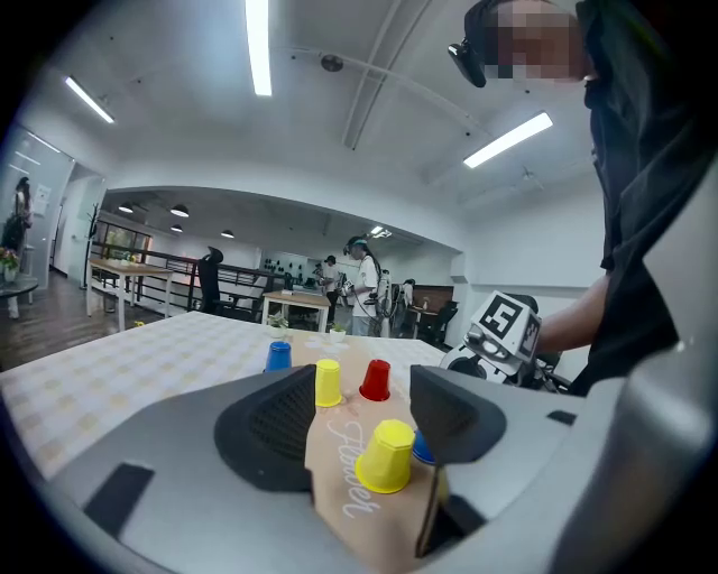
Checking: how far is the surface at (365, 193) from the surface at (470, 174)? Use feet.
It comes to 6 feet.
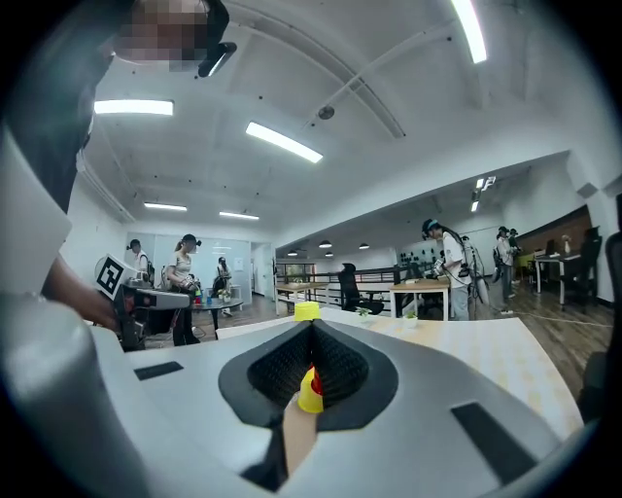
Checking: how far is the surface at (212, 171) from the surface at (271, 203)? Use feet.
It comes to 8 feet.
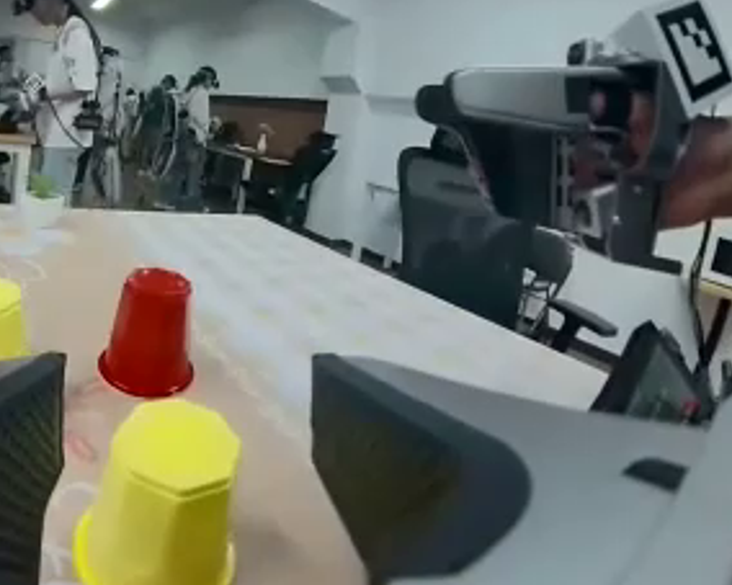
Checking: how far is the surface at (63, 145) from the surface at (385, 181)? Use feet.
It comes to 9 feet.
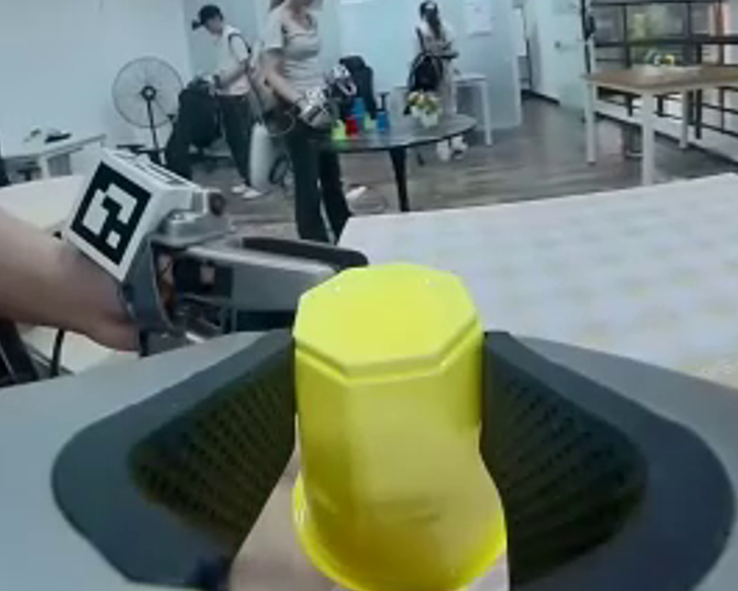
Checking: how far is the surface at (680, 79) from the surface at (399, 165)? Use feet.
It comes to 6 feet.
